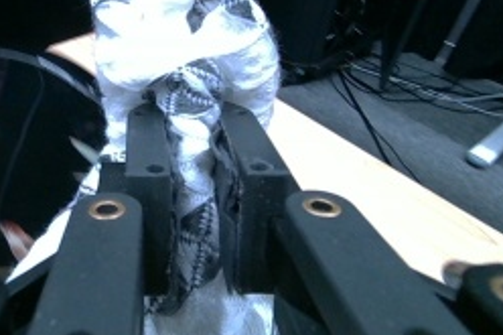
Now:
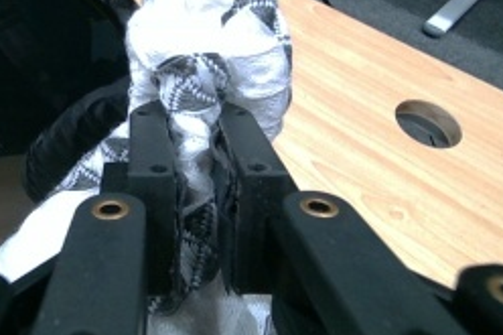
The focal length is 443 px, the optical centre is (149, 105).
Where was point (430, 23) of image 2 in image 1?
[474, 153]
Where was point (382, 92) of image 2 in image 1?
[428, 248]
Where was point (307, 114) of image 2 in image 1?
hidden
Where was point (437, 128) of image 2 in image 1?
hidden
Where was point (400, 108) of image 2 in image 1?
[446, 267]
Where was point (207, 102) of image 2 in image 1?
moved
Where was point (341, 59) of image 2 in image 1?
[389, 212]
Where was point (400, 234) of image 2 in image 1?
out of view
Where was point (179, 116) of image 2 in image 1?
moved
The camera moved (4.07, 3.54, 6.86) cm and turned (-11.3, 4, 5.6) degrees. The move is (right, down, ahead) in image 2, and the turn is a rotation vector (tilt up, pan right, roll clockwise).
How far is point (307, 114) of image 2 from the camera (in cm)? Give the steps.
In image 1: hidden, so can't triangulate
Estimated depth ~ 34.5 cm
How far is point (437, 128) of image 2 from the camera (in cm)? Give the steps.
In image 1: hidden, so can't triangulate
Estimated depth ~ 34.2 cm
